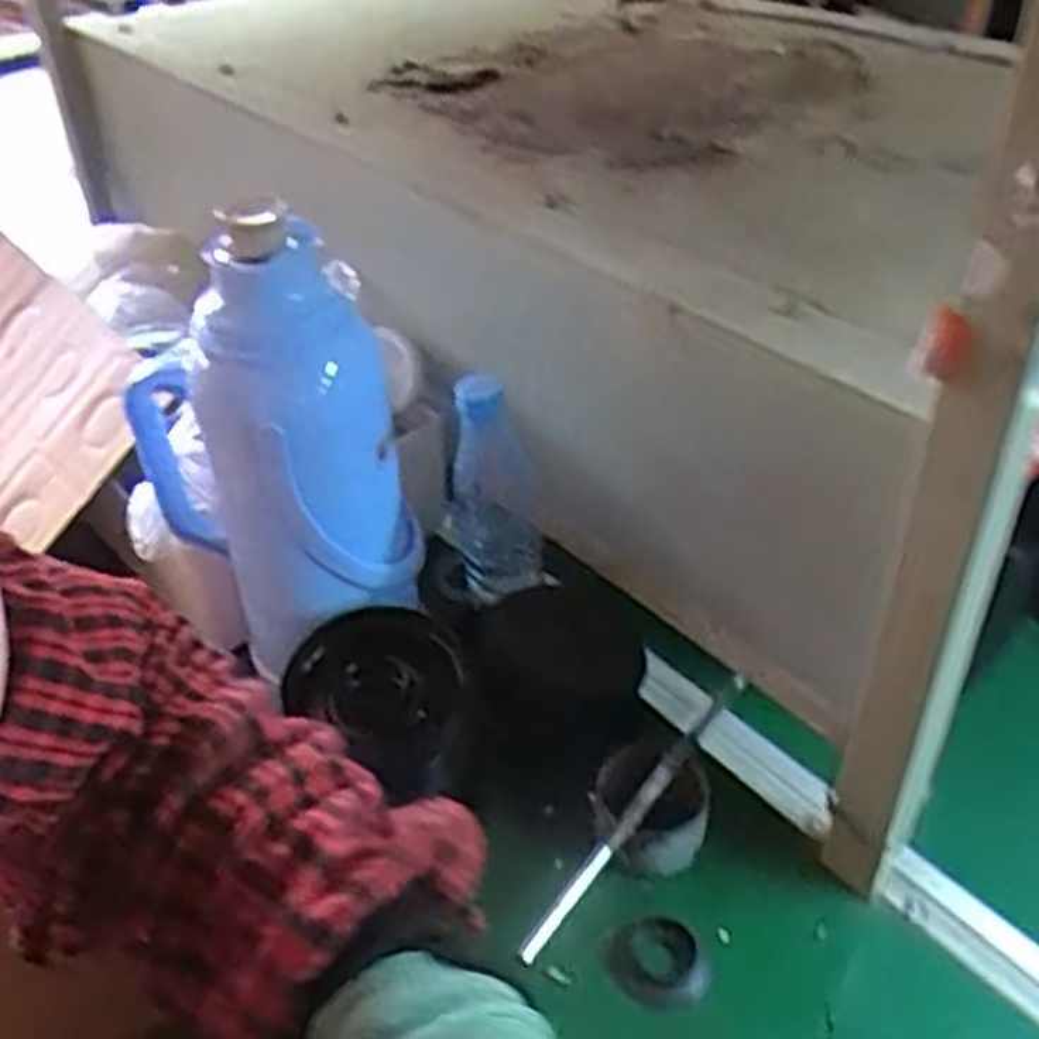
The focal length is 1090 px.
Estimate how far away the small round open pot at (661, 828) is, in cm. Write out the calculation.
Opposite edges: (651, 734), (651, 876)
Physical size ≈ 9.7 cm
Size in pixels = 876 - 734 = 142 px
Depth = focal length · physical size / size in pixels = 1090 · 9.7 / 142 = 74.5 cm
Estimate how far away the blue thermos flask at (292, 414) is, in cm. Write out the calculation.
Opposite edges: (215, 231), (416, 608)
Physical size ≈ 27.6 cm
Size in pixels = √((416 - 215)² + (608 - 231)²) = 427 px
Depth = focal length · physical size / size in pixels = 1090 · 27.6 / 427 = 70.5 cm
